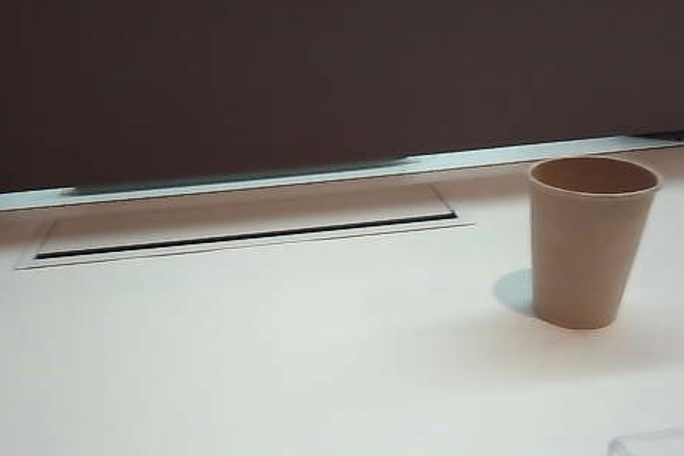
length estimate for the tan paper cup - 10.9 cm
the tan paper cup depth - 38.0 cm
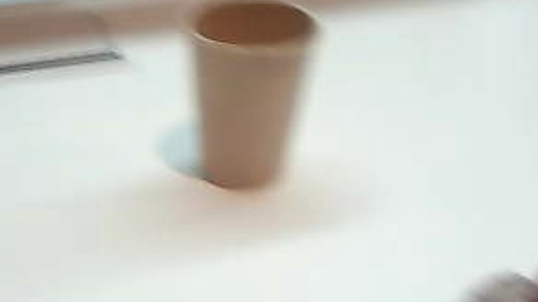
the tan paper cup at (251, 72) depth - 42.1 cm
